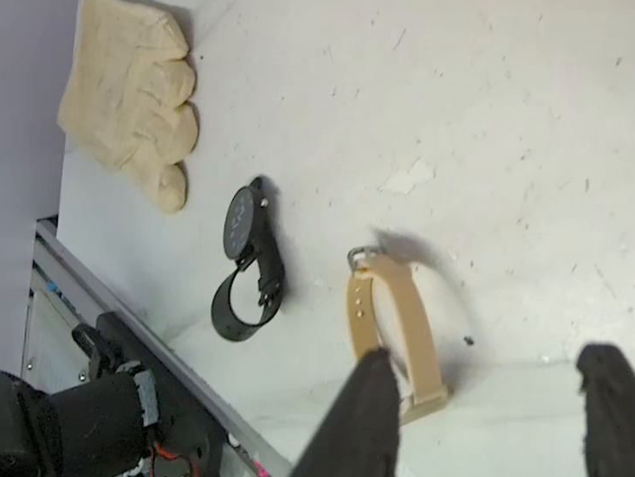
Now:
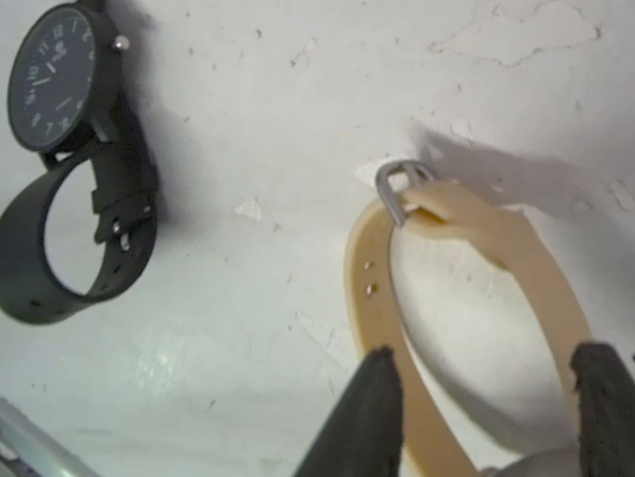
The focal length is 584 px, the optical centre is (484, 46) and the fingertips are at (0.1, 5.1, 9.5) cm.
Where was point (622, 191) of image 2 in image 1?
[451, 251]
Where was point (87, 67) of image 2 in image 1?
[250, 216]
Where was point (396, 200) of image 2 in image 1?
[353, 263]
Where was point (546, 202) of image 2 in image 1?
[425, 260]
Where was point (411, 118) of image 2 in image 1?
[373, 225]
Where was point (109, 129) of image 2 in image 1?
[260, 245]
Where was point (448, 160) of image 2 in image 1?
[388, 243]
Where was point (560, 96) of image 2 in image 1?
[424, 207]
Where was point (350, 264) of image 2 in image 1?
[346, 304]
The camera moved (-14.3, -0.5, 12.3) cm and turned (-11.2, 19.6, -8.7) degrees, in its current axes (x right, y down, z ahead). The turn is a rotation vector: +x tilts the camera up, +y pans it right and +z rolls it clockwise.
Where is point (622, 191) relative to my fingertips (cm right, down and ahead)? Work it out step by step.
In image 1: (451, 251)
Lens distortion: small
With the camera's turn undone = (451, 251) rotated by (11.2, -19.6, 8.7) degrees = (221, 118)
Disparity in x = 221 − 622 = -401 px
Pixels from centre = 221 − 484 = -263 px
Depth = (focal length × move right − pixels from centre × move ahead) / disparity = (584 × (-14.3) − (-263) × 12.3) / (-401) = (-8351.2 − (-3234.9)) / (-401) = -5116.3 / (-401) = 12.8 cm
Right of the camera ≈ 3.0 cm
Down from the camera ≈ 3.0 cm
From the fingertips = (right, down, depth) − fingertips = (3.0, 3.0, 12.8) − (0.1, 5.1, 9.5) = (2.9, -2.1, 3.3) cm
Would closing now pinch that exact spot? no
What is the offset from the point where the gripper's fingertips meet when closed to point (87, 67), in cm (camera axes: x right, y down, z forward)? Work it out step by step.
In image 1: (250, 216)
Lens distortion: small
With the camera's turn undone = (250, 216) rotated by (11.2, -19.6, 8.7) degrees = (-37, 61)
Disparity in x = -37 − 87 = -124 px
Pixels from centre = -37 − 484 = -521 px
Depth = (focal length × move right − pixels from centre × move ahead) / disparity = (584 × (-14.3) − (-521) × 12.3) / (-124) = (-8351.2 − (-6408.3)) / (-124) = -1942.9 / (-124) = 15.7 cm
Right of the camera = (x − centre x) × depth / focal length = (87 − 484) × 15.7 / 584 = -10.7 cm
Down from the camera = (y − centre y) × depth / focal length = (67 − 46) × 15.7 / 584 = 0.6 cm
From the fingertips = (right, down, depth) − fingertips = (-10.7, 0.6, 15.7) − (0.1, 5.1, 9.5) = (-10.8, -4.5, 6.2) cm
Would closing now pinch that exact spot? no
